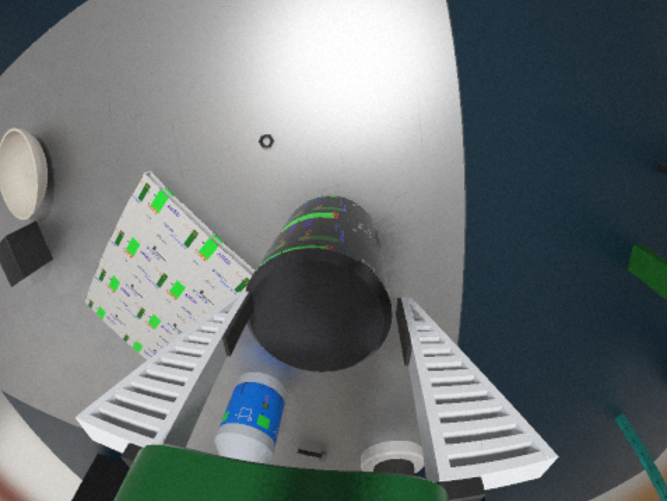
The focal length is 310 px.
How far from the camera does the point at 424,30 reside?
17.8 centimetres

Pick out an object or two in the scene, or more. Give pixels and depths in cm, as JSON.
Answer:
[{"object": "bowl", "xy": [21, 172], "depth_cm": 22.9}, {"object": "bottle", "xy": [252, 419], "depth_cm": 25.4}, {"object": "block", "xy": [23, 252], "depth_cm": 23.2}, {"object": "can", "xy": [322, 288], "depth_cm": 13.7}, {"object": "nut", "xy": [263, 144], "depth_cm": 21.6}, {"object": "book", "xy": [162, 270], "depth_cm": 25.7}]

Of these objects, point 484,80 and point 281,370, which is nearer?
point 281,370

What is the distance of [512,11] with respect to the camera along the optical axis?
2.091ft

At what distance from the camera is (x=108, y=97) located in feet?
0.672

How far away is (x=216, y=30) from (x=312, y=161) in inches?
5.23

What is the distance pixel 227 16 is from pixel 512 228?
100.5 centimetres

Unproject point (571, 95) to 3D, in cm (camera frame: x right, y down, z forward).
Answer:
(77.4, -50.9, 71.6)

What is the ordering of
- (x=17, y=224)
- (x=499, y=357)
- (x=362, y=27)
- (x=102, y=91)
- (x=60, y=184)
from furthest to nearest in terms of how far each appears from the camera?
1. (x=499, y=357)
2. (x=17, y=224)
3. (x=60, y=184)
4. (x=102, y=91)
5. (x=362, y=27)

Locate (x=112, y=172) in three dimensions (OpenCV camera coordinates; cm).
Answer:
(-20.6, -7.2, 23.3)

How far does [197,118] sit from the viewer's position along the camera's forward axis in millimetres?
213

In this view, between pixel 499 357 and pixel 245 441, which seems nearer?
pixel 245 441

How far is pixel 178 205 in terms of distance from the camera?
0.238 m

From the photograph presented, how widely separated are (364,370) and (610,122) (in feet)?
3.909

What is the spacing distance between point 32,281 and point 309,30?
47.8 centimetres

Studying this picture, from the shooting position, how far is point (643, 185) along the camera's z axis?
2.583ft

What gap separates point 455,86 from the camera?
19.3 centimetres

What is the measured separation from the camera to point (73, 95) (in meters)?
0.203
